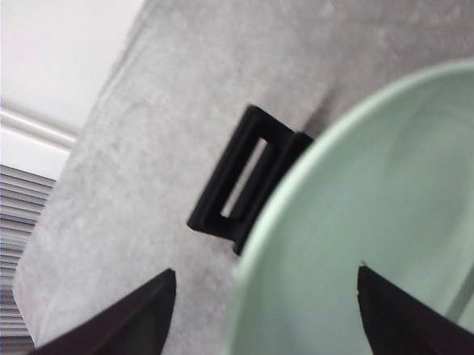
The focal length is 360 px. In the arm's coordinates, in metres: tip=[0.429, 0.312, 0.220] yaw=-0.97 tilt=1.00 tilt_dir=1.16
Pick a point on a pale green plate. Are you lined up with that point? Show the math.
Pale green plate: pixel (404, 189)
Spot straight below the gripper: (267, 279)
Offset right in the picture ≈ 0.035 m
Offset up in the picture ≈ 0.041 m
Picture right, in the arm's axes = (cos(yaw), sin(yaw)) = (cos(-0.97), sin(-0.97)) = (0.565, -0.825)
Picture up, in the arm's axes = (-sin(yaw), cos(yaw)) = (0.825, 0.565)
Move = offset right * picture right + offset up * picture up = 0.035 * (0.565, -0.825) + 0.041 * (0.825, 0.565) = (0.054, -0.006) m
New position = tip + move = (0.429, 0.312) + (0.054, -0.006) = (0.483, 0.306) m
Distance to move = sqrt(0.054^2 + (-0.006)^2) = 0.054 m
Lined up (within 0.02 m)? 0.054 >= 0.02, so no
